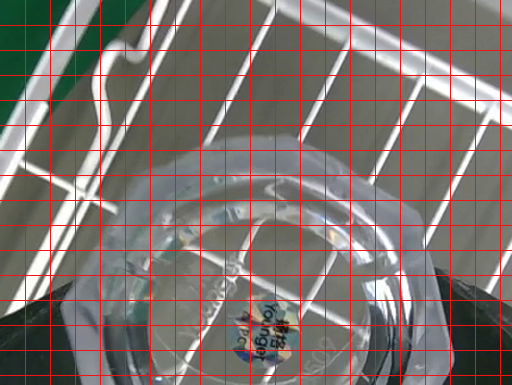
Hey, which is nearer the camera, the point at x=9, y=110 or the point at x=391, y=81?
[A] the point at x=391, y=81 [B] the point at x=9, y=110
B
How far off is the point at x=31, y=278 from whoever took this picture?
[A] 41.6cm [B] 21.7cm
B
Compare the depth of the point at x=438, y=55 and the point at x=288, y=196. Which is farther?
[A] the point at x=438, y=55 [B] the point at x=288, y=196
A
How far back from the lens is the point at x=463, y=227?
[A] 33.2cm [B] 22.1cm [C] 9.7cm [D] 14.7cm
B
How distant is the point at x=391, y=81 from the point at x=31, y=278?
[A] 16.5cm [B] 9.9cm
A
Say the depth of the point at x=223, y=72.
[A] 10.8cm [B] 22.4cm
B
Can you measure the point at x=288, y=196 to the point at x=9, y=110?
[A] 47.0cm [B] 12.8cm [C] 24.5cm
B
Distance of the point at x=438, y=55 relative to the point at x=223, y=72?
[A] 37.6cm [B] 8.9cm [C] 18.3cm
B
